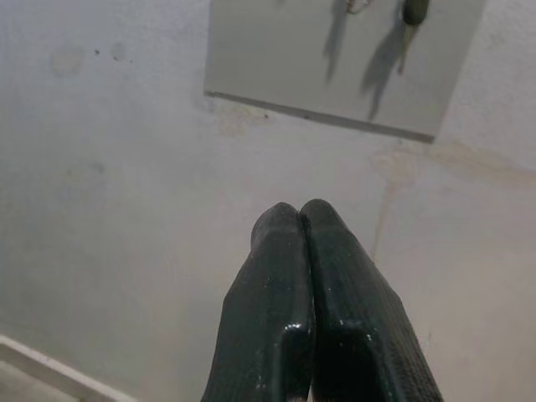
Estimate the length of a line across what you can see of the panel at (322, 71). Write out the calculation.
Real size ≈ 30.5 cm
Edge pixels: (205, 71), (460, 71)
Size in pixels = 460 - 205 = 255 px
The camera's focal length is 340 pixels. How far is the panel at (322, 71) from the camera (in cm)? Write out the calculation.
Distance from the camera = focal length × real size / size in pixels = 340 × 30.5 / 255 = 40.7 cm
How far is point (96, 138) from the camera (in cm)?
57.5
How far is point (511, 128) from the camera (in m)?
0.359
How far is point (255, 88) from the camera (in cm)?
43.9
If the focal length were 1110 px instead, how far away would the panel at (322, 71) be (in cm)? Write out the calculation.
Distance from the camera = focal length × real size / size in pixels = 1110 × 30.5 / 255 = 132.8 cm
